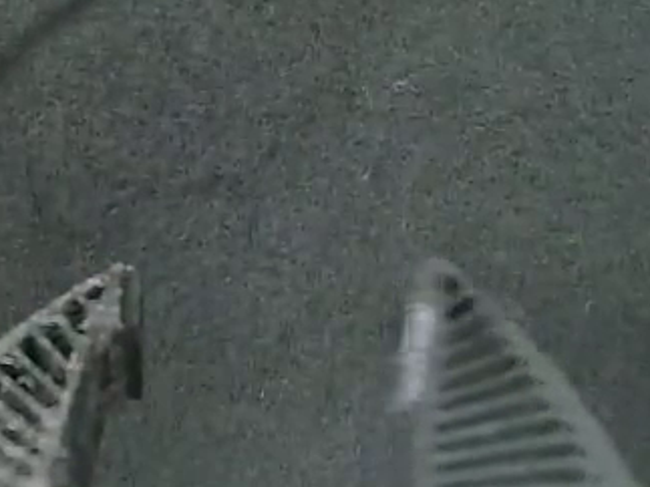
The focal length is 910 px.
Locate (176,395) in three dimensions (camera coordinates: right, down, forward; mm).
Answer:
(-32, 33, 199)

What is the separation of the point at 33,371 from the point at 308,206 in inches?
4.32

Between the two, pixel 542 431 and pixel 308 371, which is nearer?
pixel 542 431

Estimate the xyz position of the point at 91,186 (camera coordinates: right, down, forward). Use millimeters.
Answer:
(-55, -13, 211)

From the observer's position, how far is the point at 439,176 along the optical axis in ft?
0.699

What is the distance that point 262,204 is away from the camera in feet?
0.691

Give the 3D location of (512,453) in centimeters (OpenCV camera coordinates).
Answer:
(2.0, 2.2, 10.3)

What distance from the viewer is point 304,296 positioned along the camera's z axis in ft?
0.672

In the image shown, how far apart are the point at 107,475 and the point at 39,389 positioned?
0.312ft

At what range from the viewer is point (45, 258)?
0.207 metres

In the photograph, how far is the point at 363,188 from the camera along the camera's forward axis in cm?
21.2

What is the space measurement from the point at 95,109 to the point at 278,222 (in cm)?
5.4

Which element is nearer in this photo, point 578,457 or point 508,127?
point 578,457

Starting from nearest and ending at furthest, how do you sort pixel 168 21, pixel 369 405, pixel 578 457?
pixel 578 457 < pixel 369 405 < pixel 168 21

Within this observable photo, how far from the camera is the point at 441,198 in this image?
0.212m

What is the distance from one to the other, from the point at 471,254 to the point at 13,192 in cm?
10.7

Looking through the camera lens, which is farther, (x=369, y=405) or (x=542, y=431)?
(x=369, y=405)

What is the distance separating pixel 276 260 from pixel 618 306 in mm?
73

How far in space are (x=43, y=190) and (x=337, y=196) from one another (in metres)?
0.070

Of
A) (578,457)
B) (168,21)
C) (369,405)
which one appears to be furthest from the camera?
(168,21)

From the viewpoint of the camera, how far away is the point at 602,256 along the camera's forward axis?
8.21 inches

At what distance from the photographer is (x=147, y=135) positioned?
0.705 feet

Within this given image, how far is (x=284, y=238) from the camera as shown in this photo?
0.208 meters
